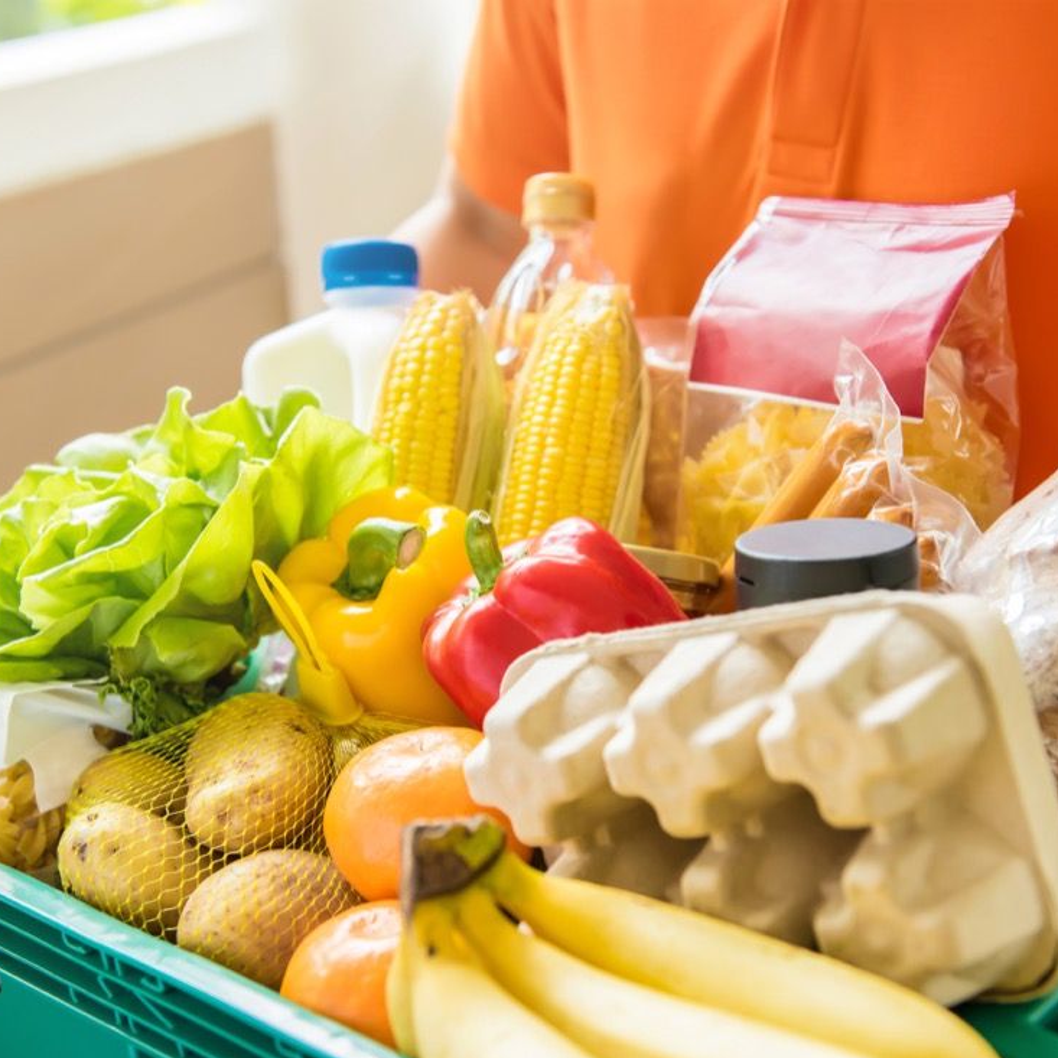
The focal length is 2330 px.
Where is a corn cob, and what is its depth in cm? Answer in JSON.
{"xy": [576, 417], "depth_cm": 80.2}
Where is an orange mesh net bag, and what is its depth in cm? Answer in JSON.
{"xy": [225, 817], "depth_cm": 69.4}
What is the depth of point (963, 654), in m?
0.544
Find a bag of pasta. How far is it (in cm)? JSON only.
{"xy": [876, 311], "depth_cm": 78.0}
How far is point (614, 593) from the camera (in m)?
0.707
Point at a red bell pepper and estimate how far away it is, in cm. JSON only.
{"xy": [534, 605], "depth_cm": 70.4}
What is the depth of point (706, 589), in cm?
75.9
